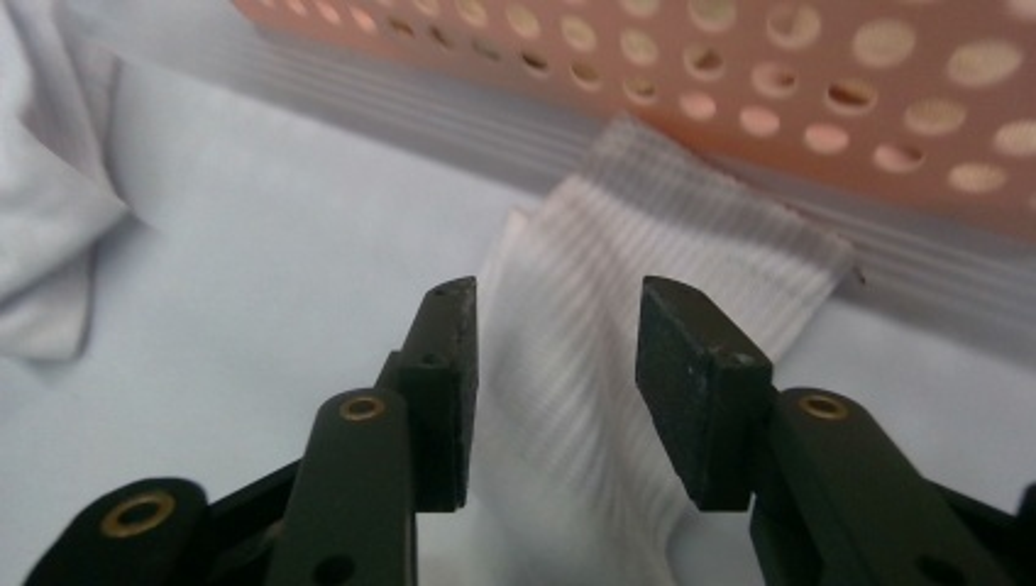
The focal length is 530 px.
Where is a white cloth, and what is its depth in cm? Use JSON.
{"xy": [62, 208], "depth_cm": 16.7}
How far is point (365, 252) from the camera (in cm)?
16.8
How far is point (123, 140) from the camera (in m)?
0.206
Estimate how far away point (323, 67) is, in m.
0.194
